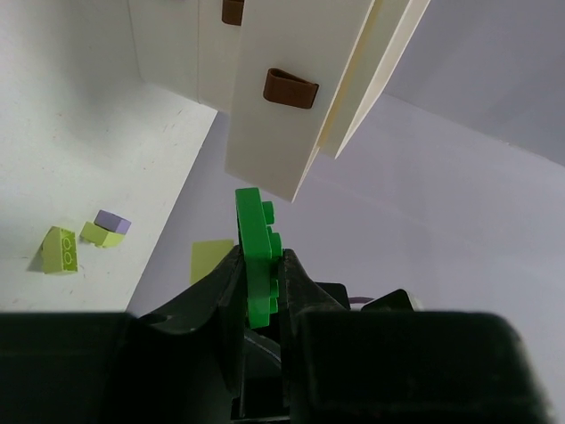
Query: Please tell me the depth of point [90, 251] as seen from the camera.
Result: approximately 46.2 cm
Query: Where along the depth axis is the green plate at [254, 248], counting from the camera?
Result: approximately 12.7 cm
Query: closer one? point [192, 411] / point [100, 144]
Result: point [192, 411]
